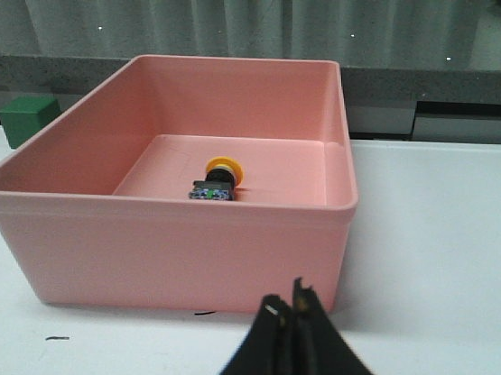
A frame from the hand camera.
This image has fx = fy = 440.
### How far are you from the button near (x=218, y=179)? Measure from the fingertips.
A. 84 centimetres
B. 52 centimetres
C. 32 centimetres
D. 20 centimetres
C

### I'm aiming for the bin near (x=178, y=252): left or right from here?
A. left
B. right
A

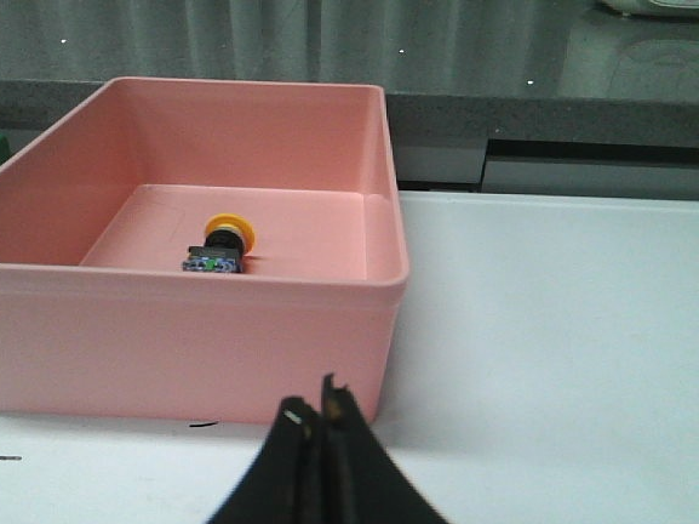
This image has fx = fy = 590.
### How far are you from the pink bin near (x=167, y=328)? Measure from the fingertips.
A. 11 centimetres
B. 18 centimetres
B

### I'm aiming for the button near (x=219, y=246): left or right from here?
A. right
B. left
B

